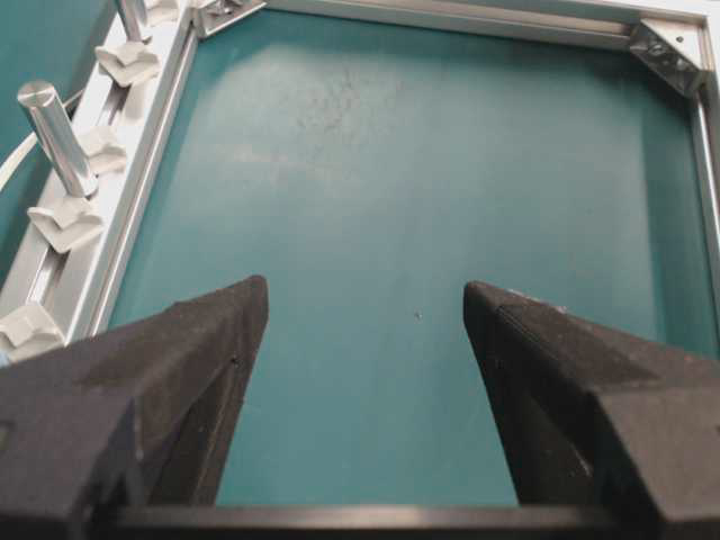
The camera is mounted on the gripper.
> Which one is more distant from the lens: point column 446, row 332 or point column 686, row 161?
point column 686, row 161
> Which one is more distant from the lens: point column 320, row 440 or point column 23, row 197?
point column 23, row 197
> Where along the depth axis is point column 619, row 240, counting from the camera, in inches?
12.3 inches
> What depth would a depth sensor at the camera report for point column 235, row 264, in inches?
11.7 inches
